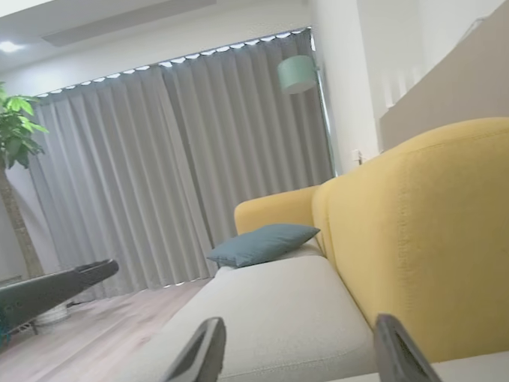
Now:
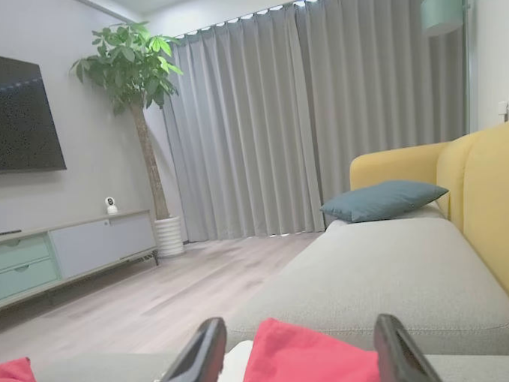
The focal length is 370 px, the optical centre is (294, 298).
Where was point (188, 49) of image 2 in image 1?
[53, 107]
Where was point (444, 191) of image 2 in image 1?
[317, 230]
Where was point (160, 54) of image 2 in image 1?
[20, 114]
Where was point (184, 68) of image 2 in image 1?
[49, 127]
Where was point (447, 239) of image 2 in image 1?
[320, 275]
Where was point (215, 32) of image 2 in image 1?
[81, 91]
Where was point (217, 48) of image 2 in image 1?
[84, 106]
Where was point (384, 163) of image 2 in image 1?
[265, 208]
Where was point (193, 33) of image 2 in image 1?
[56, 92]
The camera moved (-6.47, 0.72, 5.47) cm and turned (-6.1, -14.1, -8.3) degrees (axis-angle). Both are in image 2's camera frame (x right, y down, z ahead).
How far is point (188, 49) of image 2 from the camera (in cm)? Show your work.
Match in image 1: (53, 107)
Lens distortion: too large to triangulate
Depth by eye ≈ 367.8 cm
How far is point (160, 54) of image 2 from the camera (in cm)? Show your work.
Match in image 1: (20, 114)
Lens distortion: too large to triangulate
Depth by eye ≈ 319.3 cm
